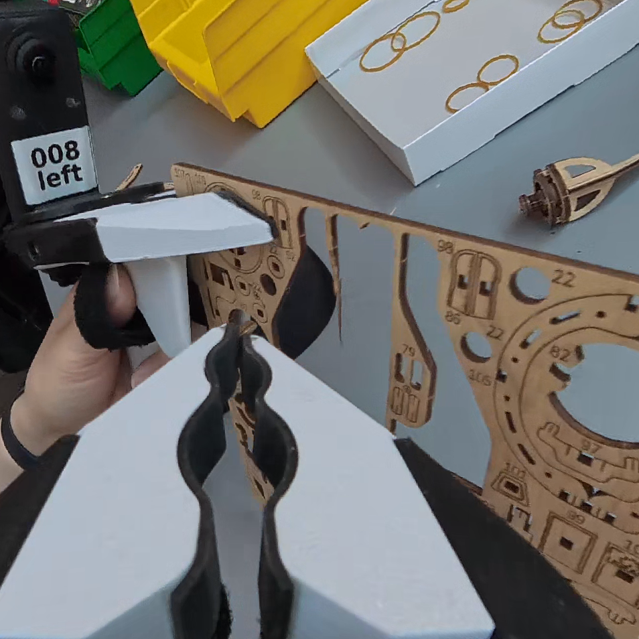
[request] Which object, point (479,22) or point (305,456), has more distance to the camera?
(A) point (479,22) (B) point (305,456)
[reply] A
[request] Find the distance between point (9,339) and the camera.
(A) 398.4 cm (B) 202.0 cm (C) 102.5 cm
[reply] C
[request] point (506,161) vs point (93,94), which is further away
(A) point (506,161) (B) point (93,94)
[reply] B
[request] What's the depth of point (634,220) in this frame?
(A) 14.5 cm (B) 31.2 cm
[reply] B
